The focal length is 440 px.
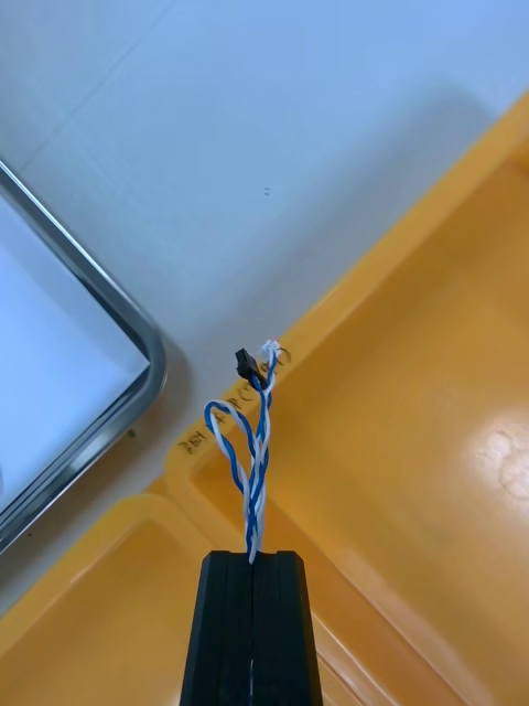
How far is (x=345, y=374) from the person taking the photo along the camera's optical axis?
0.291 meters

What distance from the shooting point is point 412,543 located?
0.288 metres

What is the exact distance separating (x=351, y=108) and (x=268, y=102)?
0.055 m

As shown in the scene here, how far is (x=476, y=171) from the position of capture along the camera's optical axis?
0.219m

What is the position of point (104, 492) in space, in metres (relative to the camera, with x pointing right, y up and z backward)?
(-0.109, -0.101, -0.313)

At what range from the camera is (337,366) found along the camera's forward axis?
29.1cm

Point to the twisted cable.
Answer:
(256, 441)

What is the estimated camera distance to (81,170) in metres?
0.307

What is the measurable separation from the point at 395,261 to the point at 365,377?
9.1cm

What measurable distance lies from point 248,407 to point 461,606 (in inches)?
8.09

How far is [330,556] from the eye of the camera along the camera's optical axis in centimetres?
29.6

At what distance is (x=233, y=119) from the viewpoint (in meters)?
0.294

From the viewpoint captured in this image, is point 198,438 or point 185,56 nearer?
point 198,438

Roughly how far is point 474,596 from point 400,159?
0.292 metres

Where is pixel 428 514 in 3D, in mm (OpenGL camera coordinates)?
(115, -107, -287)

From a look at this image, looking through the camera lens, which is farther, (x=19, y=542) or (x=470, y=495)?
(x=19, y=542)

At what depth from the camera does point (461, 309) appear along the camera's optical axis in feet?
0.922

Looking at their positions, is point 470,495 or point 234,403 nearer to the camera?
point 234,403
